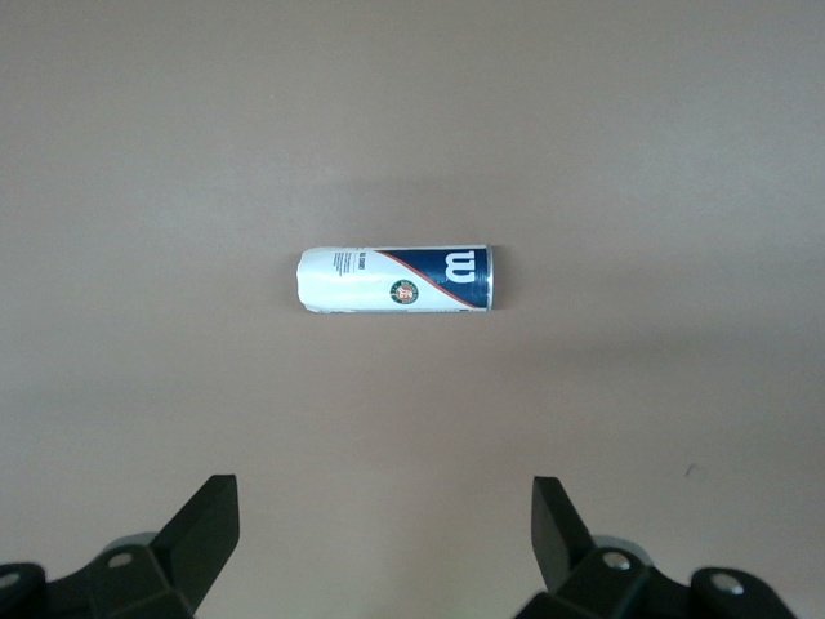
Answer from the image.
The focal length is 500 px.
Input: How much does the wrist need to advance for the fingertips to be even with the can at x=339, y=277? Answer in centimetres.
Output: 37.5
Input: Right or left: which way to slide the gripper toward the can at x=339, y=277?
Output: left
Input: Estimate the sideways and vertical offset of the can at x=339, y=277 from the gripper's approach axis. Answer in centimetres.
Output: left by 7.2 and up by 6.9
